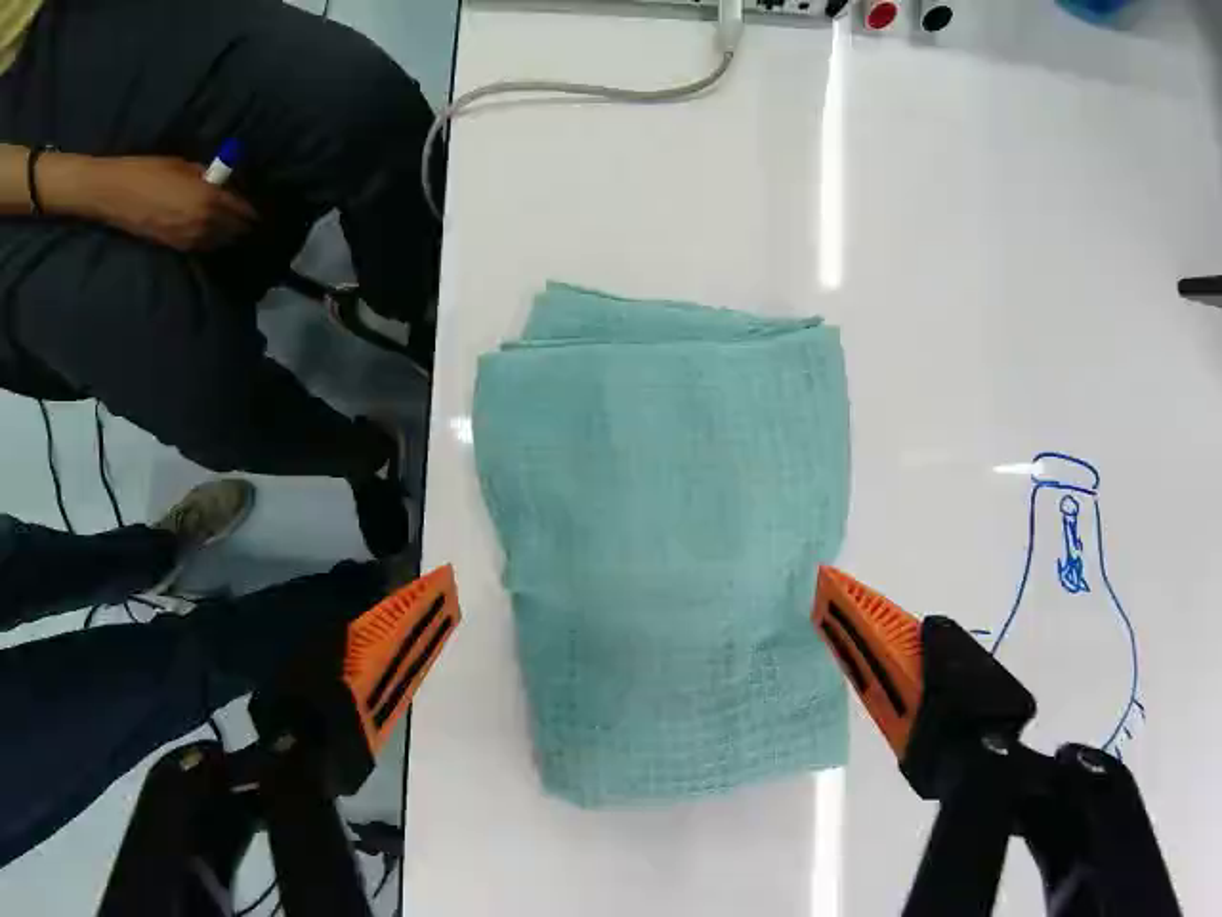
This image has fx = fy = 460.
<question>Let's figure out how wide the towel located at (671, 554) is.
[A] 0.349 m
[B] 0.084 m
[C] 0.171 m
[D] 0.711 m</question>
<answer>C</answer>
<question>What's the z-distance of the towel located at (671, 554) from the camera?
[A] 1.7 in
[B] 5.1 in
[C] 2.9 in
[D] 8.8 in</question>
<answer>D</answer>
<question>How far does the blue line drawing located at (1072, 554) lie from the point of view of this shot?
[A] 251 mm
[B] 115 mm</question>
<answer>A</answer>
